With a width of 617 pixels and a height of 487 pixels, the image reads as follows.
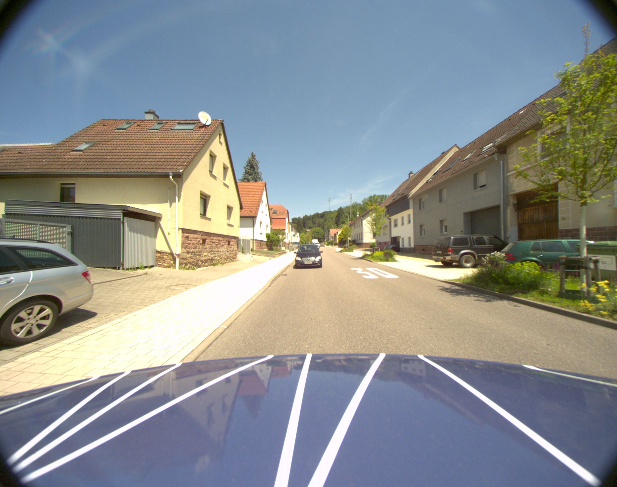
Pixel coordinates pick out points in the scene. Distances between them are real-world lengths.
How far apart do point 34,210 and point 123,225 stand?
11.0ft

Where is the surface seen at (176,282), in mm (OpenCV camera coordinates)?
(-4883, 1324, 7918)

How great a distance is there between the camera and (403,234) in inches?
1100

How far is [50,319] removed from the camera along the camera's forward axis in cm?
327

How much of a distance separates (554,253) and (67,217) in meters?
18.2

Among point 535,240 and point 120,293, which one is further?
point 535,240

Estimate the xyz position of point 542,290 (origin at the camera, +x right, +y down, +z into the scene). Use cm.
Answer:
(587, 113, 547)

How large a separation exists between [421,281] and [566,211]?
7999 mm

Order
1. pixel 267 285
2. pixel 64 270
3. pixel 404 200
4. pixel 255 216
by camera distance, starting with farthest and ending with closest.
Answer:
pixel 404 200, pixel 255 216, pixel 267 285, pixel 64 270

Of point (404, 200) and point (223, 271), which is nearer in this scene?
point (223, 271)

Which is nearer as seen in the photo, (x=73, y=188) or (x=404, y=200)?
(x=73, y=188)

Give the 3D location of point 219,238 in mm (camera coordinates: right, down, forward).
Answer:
(-5949, -511, 14294)

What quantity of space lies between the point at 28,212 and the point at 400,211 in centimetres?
3001

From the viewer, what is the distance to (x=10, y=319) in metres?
2.82

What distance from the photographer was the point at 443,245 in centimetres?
1200

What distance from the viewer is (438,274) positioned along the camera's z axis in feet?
34.8

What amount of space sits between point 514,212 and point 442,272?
639 cm

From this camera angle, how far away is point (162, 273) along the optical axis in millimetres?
9377

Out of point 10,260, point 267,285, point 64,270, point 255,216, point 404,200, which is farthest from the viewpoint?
point 404,200

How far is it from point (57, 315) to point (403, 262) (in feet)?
58.2

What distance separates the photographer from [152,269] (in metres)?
10.1

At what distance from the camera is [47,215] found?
326 inches

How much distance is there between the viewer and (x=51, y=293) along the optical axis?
3.23 m
